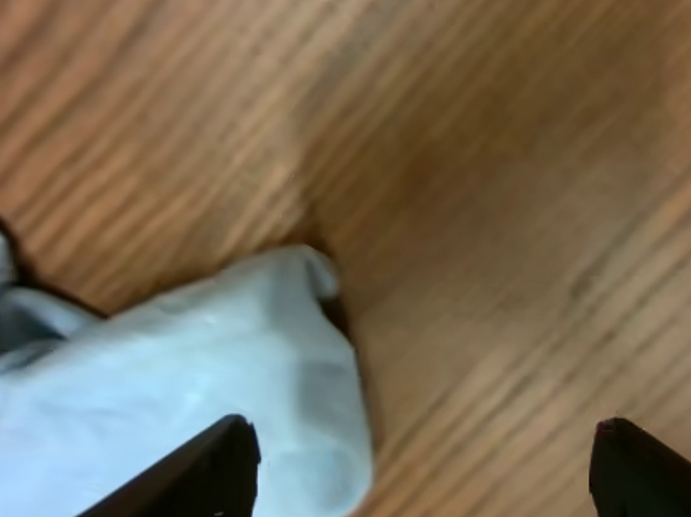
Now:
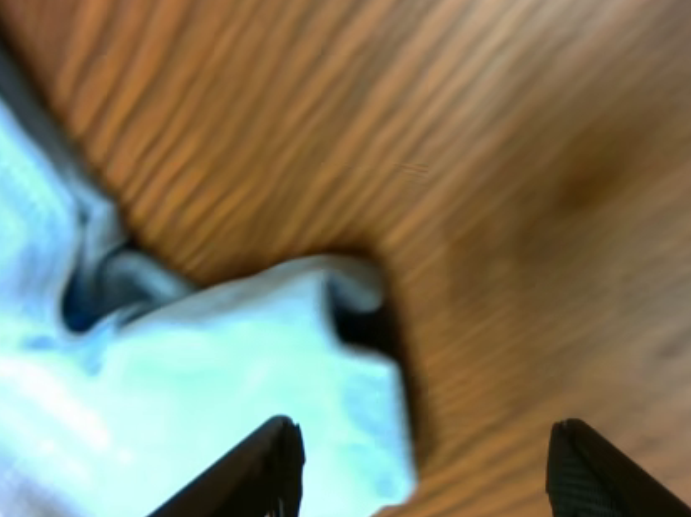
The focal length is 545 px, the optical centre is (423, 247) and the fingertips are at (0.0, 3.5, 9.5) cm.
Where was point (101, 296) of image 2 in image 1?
out of view
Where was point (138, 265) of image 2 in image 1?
[32, 301]
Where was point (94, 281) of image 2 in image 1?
out of view
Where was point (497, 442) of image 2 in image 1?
[440, 421]
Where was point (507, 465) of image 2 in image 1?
[447, 445]
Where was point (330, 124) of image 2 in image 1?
[289, 122]
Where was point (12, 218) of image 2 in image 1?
out of view
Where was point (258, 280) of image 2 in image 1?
[216, 278]
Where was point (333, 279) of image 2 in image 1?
[309, 260]
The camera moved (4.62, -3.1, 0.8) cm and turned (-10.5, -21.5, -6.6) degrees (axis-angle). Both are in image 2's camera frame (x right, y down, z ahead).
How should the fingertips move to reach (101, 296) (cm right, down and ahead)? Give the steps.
Same point in image 1: out of view, so can't triangulate
Depth by eye ~ 18.1 cm
Right of the camera = (x - centre x) * depth / focal length = (101 - 423) * 18.1 / 545 = -10.7 cm
Down from the camera = (y - centre y) * depth / focal length = (296 - 247) * 18.1 / 545 = 1.6 cm
Offset = (right, down, depth) - fingertips = (-10.7, 1.6, 18.1) - (0.0, 3.5, 9.5) = (-10.7, -1.9, 8.6) cm
Between the fingers? no
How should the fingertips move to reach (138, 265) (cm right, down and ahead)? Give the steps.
Same point in image 1: (32, 301)
Lens distortion: small
Corrected for the turn = (32, 301) rotated by (10.5, 21.5, 6.6) degrees = (287, 172)
Disparity in x = 287 - 138 = 149 px
Pixels from centre = 287 - 423 = -136 px
Depth = (focal length * move right - pixels from centre * move ahead) / disparity = (545 * 4.62 - (-136) * 0.8) / 149 = (2517.9 - (-108.8)) / 149 = 2626.7 / 149 = 17.6 cm
Right of the camera = (x - centre x) * depth / focal length = (138 - 423) * 17.6 / 545 = -9.2 cm
Down from the camera = (y - centre y) * depth / focal length = (265 - 247) * 17.6 / 545 = 0.6 cm
Offset = (right, down, depth) - fingertips = (-9.2, 0.6, 17.6) - (0.0, 3.5, 9.5) = (-9.2, -2.9, 8.1) cm
Between the fingers? no
